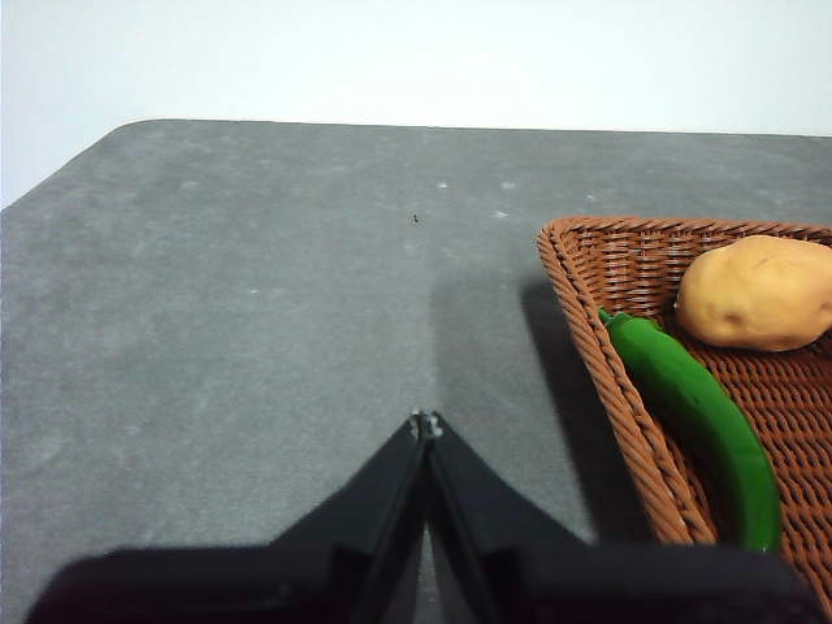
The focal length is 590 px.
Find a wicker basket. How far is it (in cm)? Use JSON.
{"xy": [616, 263], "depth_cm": 37.3}
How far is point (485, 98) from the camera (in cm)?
72.8
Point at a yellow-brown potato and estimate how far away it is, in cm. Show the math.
Position in the image: (755, 293)
Edges: (754, 235), (754, 347)
Apparent span = 347 − 235 = 112 px
Actual span ≈ 6.3 cm
Depth = focal length × actual span / apparent span = 590 × 6.3 / 112 = 33.2 cm
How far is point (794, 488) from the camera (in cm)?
25.9
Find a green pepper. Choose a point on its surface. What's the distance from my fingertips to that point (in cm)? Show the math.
Where the fingertips would meet: pixel (425, 432), depth ≈ 13.3 cm
Green pepper: pixel (703, 419), depth ≈ 25.9 cm
Forward = object depth − fingertip depth = 25.9 − 13.3 = 12.6 cm
Right of the fingertips ≈ 12.1 cm
Down from the fingertips ≈ 2.0 cm
Total distance = √(forward² + right² + down²) = √(12.6² + 12.1² + 2.0²) = 17.6 cm
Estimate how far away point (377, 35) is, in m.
0.680
